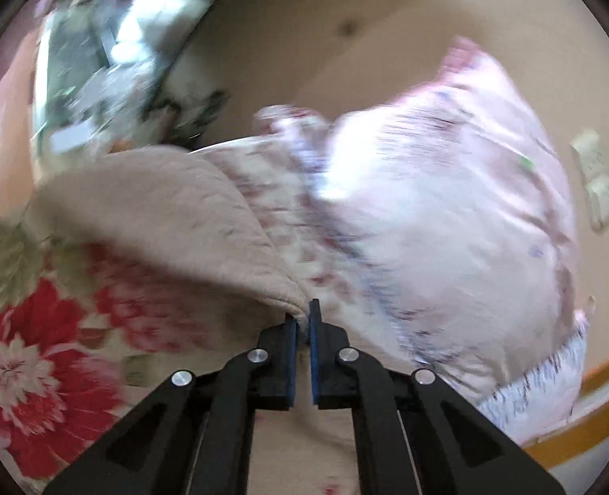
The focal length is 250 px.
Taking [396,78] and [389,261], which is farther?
[396,78]

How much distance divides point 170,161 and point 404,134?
0.799 ft

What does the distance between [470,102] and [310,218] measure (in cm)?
26.3

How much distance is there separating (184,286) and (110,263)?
0.052 meters

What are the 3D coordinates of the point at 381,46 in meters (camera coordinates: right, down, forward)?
(0.152, -0.395, 0.349)

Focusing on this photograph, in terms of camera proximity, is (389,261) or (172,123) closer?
(389,261)

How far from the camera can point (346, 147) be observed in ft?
0.926

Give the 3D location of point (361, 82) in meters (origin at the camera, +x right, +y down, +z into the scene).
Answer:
(0.111, -0.319, 0.392)

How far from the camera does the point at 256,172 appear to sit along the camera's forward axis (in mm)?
244

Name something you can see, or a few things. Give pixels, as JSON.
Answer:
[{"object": "knit", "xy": [209, 226]}, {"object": "floral bedspread", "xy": [36, 339]}]

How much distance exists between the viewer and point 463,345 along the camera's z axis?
26.1cm

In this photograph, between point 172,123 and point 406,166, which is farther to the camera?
point 172,123

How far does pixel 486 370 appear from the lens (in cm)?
27.5

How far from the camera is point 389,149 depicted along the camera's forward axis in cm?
25.2

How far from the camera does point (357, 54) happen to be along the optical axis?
1.226 feet

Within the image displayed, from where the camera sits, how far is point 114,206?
116 millimetres

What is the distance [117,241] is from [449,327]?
342 millimetres

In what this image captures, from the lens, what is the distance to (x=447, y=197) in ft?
0.756
